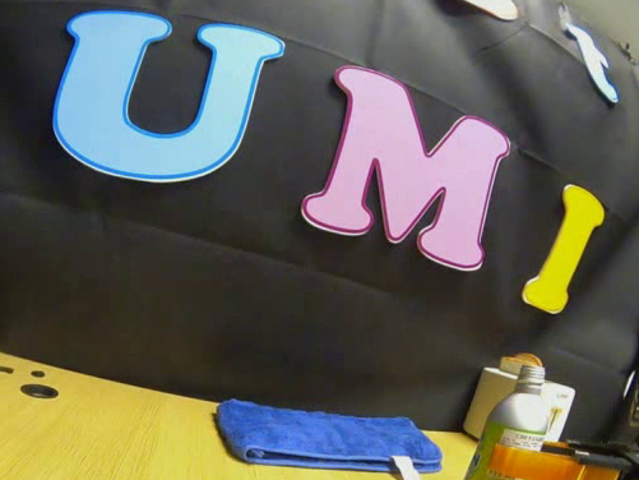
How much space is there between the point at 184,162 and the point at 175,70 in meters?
0.170

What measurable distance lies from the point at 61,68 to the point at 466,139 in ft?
2.173

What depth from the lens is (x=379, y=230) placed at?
2.080ft

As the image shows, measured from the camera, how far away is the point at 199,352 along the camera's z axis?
0.555 meters

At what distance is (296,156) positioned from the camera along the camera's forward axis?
0.600 metres

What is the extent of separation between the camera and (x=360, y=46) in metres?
0.643

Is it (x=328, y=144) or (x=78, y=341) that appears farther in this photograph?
(x=328, y=144)

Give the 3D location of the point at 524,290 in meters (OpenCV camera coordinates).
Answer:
(0.400, 0.083, 0.710)

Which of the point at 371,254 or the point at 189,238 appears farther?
the point at 371,254

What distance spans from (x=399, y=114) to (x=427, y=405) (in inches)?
22.14

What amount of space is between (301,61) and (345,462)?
65.2 centimetres

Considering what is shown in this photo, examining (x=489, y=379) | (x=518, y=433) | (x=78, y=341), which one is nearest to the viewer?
(x=518, y=433)

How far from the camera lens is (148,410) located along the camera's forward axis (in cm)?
47.0

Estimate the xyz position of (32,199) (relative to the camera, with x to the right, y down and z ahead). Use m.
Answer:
(-0.394, -0.085, 0.474)

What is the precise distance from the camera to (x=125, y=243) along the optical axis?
52.5 cm

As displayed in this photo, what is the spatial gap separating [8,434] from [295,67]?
0.682 metres

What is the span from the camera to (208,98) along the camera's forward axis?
55.7 centimetres

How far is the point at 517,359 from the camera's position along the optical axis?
2.240 feet

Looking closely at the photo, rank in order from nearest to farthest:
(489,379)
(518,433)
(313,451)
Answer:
1. (518,433)
2. (313,451)
3. (489,379)

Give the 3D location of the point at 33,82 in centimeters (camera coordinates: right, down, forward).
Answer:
(-39.0, -29.8, 46.3)

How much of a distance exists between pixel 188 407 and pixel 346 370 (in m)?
0.257

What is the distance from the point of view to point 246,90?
0.576 meters

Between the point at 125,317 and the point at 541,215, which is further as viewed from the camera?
the point at 541,215
